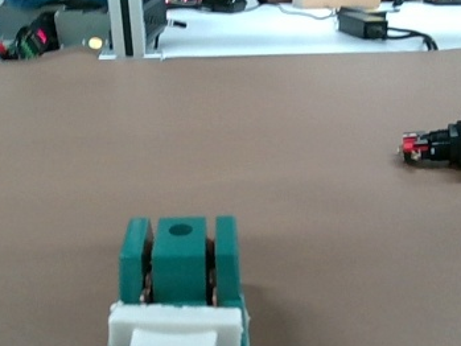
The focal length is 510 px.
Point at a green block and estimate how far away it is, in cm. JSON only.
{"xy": [178, 258], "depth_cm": 17.4}
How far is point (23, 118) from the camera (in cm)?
45.8
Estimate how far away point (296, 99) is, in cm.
51.1
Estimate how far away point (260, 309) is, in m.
0.224
